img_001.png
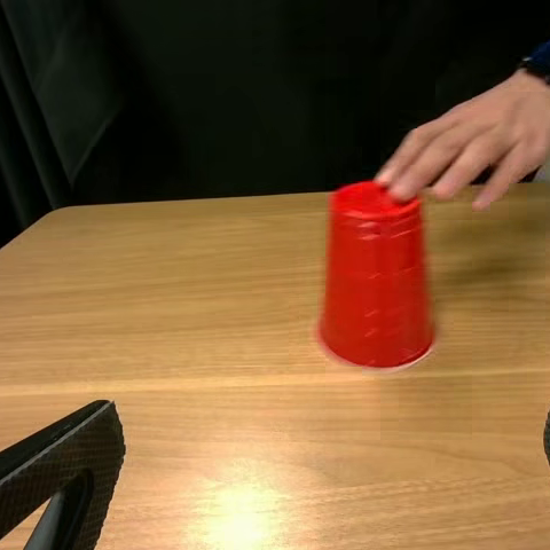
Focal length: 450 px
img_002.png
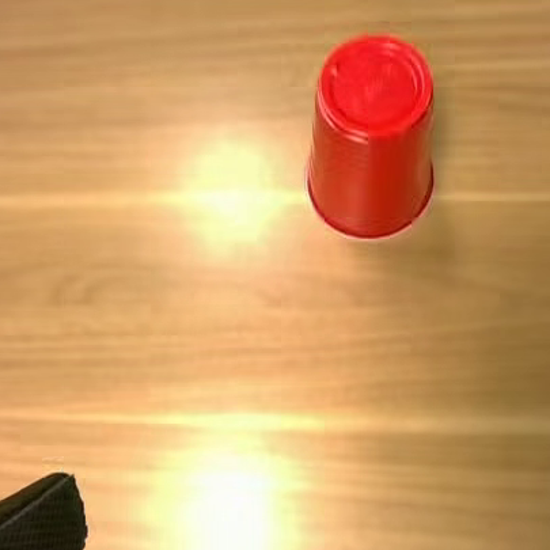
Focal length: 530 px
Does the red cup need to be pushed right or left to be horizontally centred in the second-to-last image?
left
